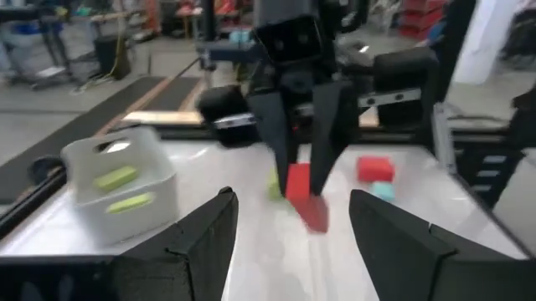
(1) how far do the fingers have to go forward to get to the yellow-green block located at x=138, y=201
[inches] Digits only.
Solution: 8.7
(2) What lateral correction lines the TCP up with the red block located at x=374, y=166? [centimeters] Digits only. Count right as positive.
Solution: +17.8
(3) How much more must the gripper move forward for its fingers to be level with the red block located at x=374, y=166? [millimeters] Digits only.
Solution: 359
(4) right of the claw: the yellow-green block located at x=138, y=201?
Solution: No
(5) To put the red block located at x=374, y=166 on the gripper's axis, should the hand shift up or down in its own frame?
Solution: down
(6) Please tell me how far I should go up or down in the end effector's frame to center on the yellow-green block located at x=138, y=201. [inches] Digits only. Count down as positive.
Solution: +5.0
